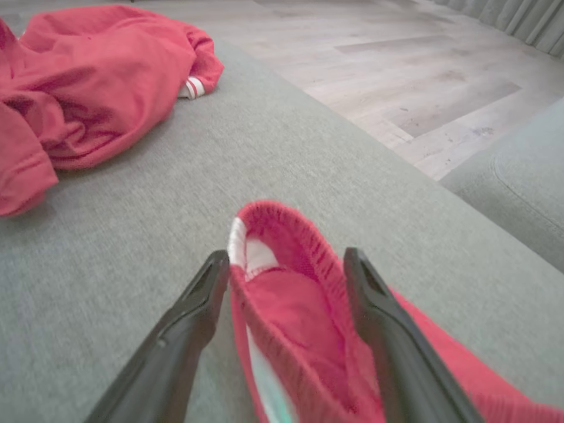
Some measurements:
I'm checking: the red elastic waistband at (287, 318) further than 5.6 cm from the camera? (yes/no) Yes.
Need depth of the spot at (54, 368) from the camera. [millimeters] 110 mm.
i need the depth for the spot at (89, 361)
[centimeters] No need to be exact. 11 cm.
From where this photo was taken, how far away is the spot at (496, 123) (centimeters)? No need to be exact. 127 cm.
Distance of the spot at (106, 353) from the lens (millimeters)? 116 mm.
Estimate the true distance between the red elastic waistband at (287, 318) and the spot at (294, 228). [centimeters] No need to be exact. 4 cm.
